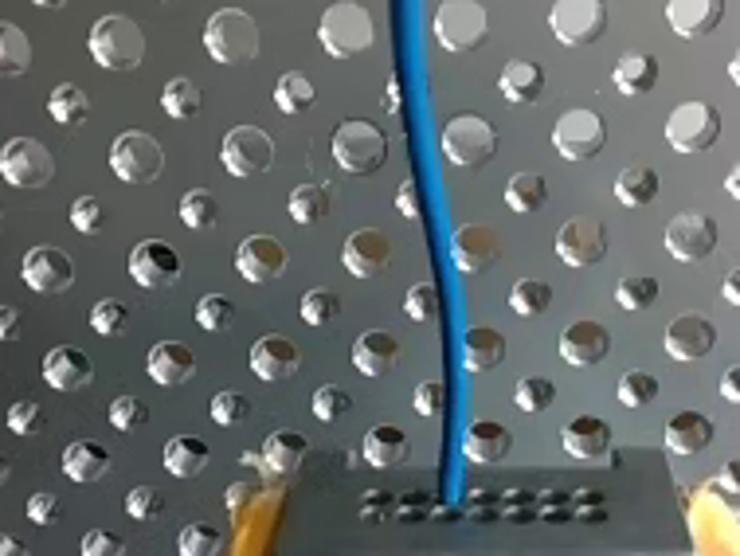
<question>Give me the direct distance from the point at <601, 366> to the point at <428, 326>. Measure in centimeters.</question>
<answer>3.4 centimeters.</answer>
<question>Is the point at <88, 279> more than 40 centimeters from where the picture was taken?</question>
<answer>No.</answer>
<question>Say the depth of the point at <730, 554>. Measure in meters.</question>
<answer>0.119 meters.</answer>
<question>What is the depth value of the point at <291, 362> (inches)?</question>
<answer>9.1 inches.</answer>
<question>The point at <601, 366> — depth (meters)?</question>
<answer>0.225 meters.</answer>
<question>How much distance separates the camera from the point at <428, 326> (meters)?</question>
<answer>0.225 meters.</answer>
